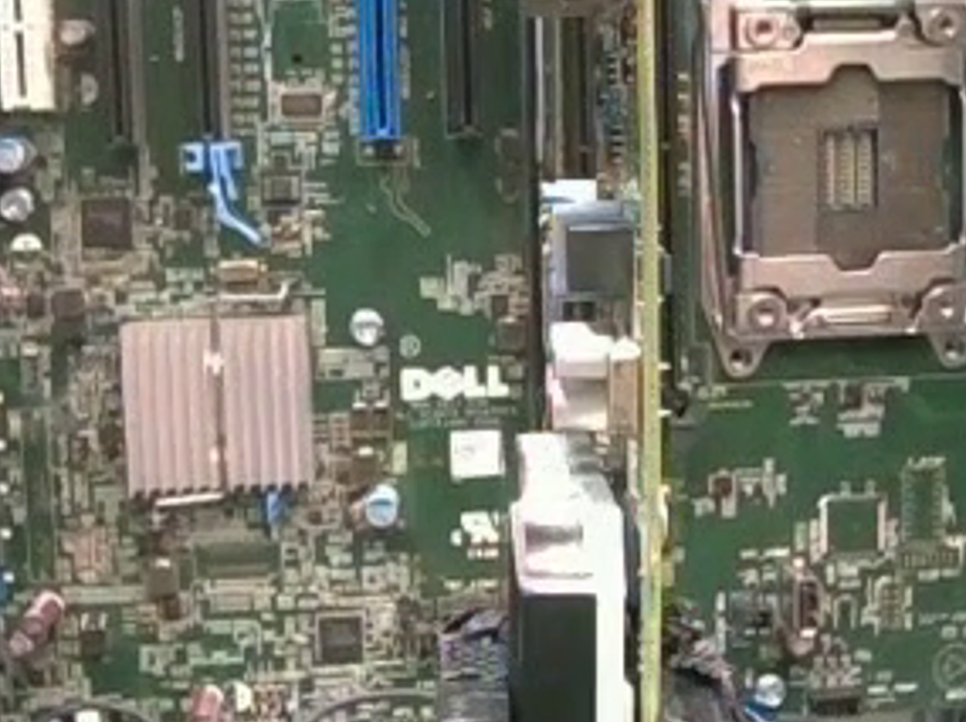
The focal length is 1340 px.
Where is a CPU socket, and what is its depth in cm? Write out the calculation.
Position in the image: (842, 110)
Opposite edges: (847, 1), (847, 337)
Apparent span = 337 - 1 = 336 px
Physical span ~ 8.3 cm
Depth = focal length * physical span / apparent span = 1340 * 8.3 / 336 = 33.1 cm
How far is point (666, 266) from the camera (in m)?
0.328
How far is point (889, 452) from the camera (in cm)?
34.4
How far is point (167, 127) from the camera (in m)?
0.321
